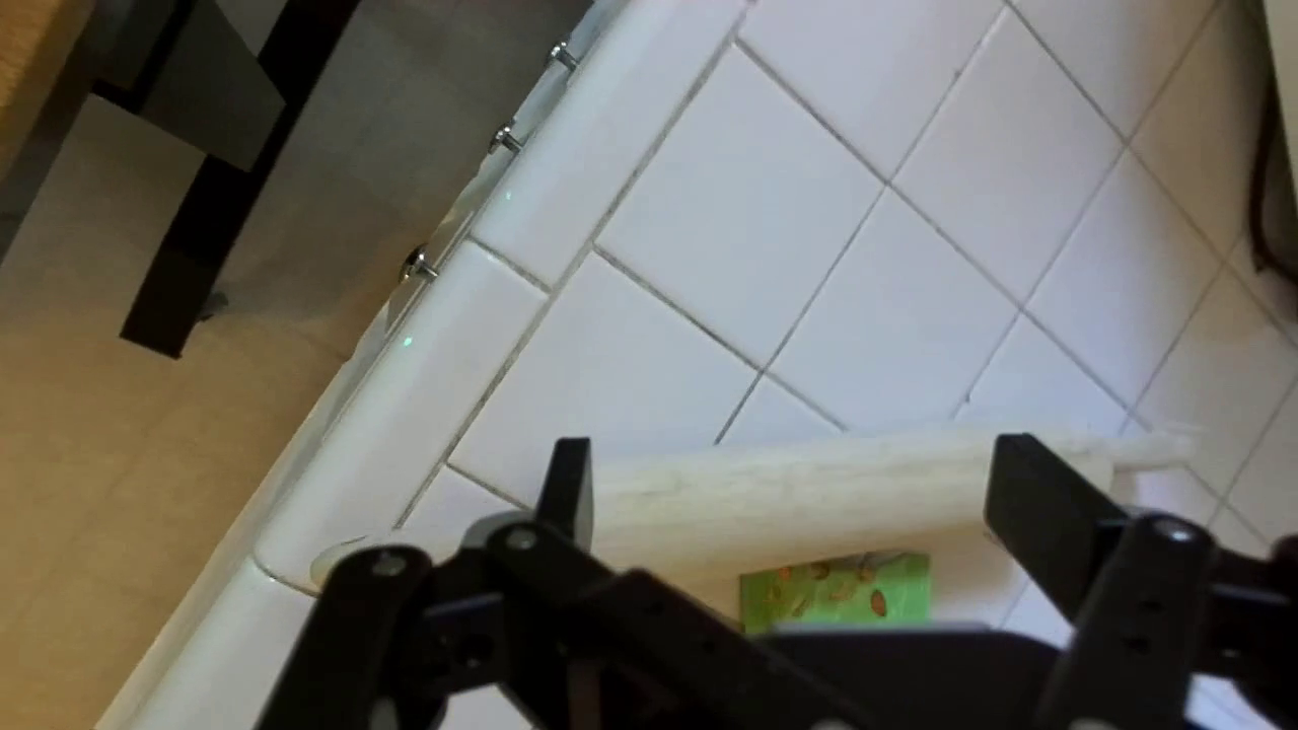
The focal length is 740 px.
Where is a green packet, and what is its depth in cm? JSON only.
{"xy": [843, 591], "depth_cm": 37.5}
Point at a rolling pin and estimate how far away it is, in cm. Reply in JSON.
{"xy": [792, 498], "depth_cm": 30.7}
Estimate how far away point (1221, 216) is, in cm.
43.8
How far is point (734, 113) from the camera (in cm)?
33.1
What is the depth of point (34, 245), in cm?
103.0
